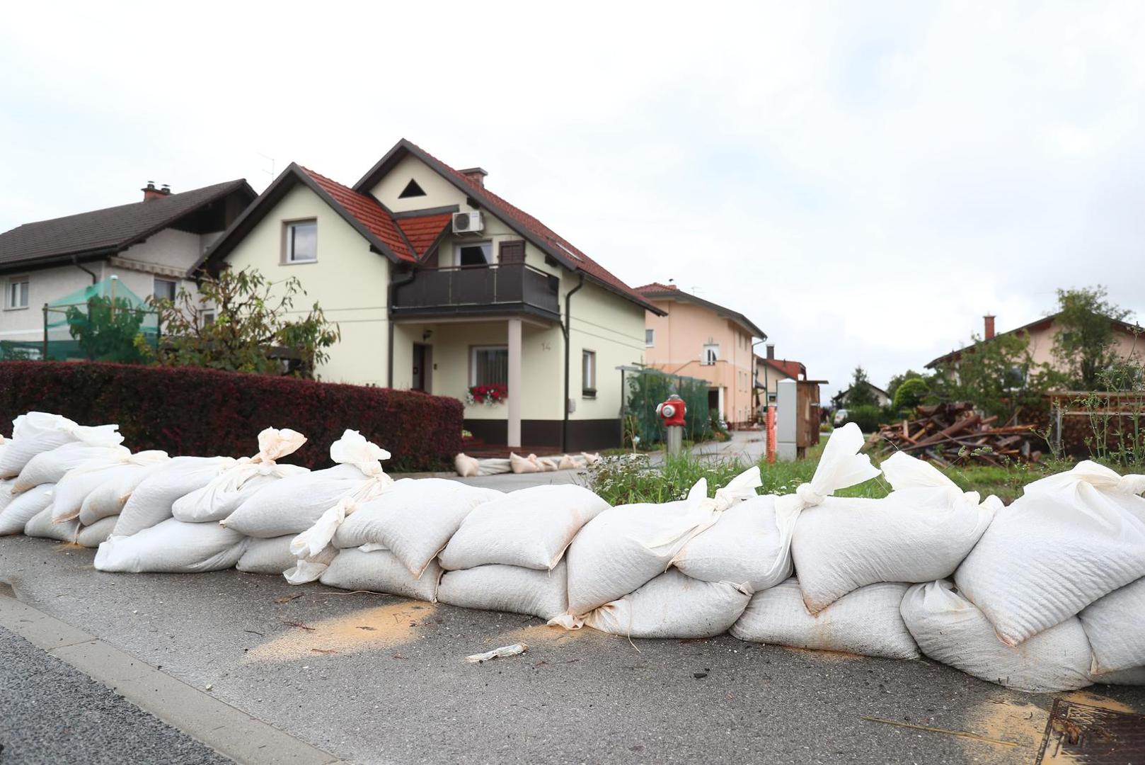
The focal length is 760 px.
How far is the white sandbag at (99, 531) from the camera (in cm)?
482.8
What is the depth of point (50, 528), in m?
5.18
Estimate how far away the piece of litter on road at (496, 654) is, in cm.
290.2
